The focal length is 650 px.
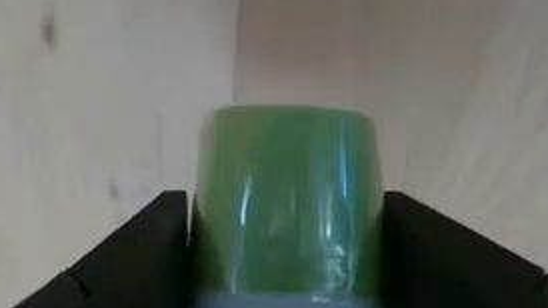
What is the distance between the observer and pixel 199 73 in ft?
0.442

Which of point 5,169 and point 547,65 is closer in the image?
point 547,65

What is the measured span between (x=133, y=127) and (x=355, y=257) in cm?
7.1

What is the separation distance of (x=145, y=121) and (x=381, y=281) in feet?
0.230

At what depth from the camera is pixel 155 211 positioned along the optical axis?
0.097m

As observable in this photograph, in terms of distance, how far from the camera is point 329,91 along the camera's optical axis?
137 millimetres

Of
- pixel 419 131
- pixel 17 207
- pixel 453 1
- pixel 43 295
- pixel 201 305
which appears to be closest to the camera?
pixel 43 295

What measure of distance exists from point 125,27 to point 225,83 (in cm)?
2.4

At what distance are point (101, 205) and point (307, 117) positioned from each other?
89 mm

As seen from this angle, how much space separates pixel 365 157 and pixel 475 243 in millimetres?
21

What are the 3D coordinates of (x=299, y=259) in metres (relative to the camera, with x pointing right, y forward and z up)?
(0.003, 0.093, -0.015)

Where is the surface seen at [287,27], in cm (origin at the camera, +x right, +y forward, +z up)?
(0.2, 12.5, 2.5)

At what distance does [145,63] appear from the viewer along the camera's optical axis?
0.134 metres

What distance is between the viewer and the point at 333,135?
9.9 centimetres

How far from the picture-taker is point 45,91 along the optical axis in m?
0.141

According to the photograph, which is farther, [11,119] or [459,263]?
[11,119]

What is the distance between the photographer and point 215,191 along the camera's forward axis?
98 mm

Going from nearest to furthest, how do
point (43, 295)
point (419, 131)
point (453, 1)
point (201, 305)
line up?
point (43, 295) < point (201, 305) < point (453, 1) < point (419, 131)

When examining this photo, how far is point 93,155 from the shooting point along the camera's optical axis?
0.155 meters

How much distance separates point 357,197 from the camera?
9.8 cm

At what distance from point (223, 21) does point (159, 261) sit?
0.196 ft

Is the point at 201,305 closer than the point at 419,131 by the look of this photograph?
Yes

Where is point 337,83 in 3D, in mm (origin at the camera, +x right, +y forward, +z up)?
(13, 135, 15)
